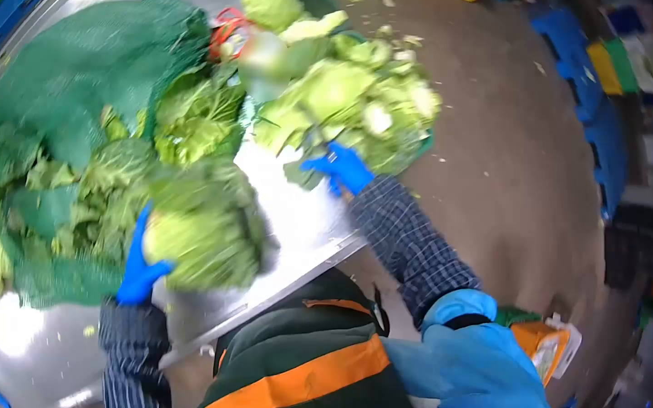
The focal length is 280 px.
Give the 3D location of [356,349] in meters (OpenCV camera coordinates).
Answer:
(0.031, 0.136, 0.238)

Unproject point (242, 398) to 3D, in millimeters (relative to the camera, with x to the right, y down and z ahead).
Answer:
(-72, 177, 203)

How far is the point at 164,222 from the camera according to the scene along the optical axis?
318 mm

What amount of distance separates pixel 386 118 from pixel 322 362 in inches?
17.78

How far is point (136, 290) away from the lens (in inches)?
12.32

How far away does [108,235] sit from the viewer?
1.327 feet

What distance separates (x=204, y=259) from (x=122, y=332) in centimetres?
16.6

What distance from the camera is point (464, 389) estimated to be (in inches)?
6.02

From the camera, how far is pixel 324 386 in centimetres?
19.7

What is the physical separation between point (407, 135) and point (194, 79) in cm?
42.6

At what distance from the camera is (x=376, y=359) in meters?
0.218

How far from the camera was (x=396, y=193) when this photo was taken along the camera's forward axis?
1.414ft

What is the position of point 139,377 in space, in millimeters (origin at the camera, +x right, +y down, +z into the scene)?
(-250, 236, 264)

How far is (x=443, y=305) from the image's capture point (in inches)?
11.55

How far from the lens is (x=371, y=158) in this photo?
1.749 feet

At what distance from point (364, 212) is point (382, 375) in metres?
0.267

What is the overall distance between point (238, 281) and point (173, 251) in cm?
12.1

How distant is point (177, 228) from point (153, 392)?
0.243 meters
